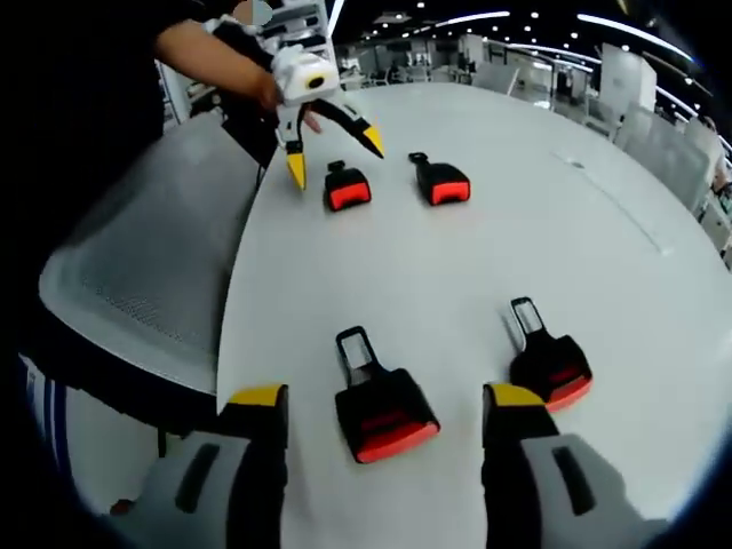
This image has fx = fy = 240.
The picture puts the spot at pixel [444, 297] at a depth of 18.0 cm.
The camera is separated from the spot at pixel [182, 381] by 13.8 cm.
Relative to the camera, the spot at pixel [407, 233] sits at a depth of 23.1 cm.
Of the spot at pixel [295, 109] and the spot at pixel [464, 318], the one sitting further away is the spot at pixel [295, 109].
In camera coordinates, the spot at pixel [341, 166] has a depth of 34.4 cm.
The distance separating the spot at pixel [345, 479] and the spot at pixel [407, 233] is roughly 21.2 cm.
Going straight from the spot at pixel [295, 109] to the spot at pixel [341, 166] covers 12.0 cm.
